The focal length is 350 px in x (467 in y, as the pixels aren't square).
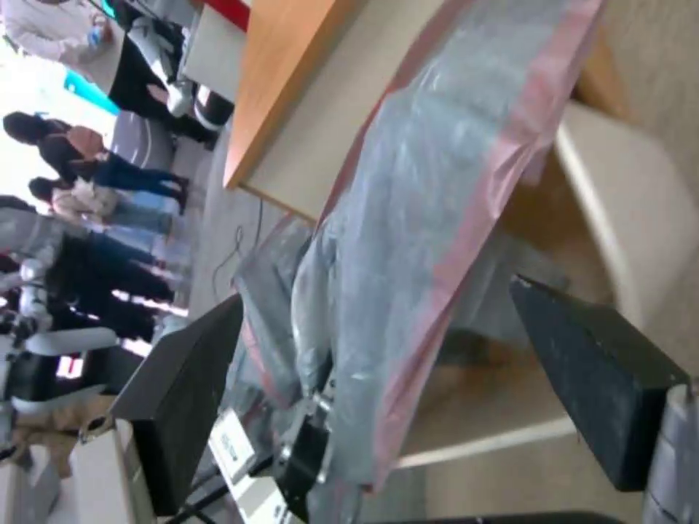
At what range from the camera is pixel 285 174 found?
50.8 centimetres

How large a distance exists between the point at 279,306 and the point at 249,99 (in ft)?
1.612

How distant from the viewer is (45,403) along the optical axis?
4.832 feet

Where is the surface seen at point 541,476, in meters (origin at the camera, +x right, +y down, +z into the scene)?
(0.279, 0.235, 0.512)

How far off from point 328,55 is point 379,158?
20.7 centimetres

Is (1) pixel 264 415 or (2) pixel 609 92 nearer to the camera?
(2) pixel 609 92

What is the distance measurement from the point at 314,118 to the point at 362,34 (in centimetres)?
10.4

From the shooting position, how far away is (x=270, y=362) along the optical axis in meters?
0.849

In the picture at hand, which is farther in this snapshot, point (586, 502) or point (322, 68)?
point (586, 502)

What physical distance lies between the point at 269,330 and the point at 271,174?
42.7cm

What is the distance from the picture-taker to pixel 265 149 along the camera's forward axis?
464 mm

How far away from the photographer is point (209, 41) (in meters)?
1.025

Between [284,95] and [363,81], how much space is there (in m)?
0.089

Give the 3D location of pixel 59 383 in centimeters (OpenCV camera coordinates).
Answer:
(-126.1, 39.5, 151.4)

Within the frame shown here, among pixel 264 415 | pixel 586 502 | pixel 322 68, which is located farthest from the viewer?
pixel 264 415

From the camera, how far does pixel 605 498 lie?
448mm

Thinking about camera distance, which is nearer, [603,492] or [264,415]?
[603,492]

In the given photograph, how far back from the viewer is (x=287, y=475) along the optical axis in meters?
0.283

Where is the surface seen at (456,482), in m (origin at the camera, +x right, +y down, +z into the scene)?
(0.186, 0.291, 0.617)

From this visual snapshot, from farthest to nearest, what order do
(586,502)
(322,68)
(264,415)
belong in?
(264,415), (586,502), (322,68)

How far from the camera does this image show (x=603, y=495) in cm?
45.1

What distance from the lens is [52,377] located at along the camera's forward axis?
4.901 feet

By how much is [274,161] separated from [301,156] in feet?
0.124
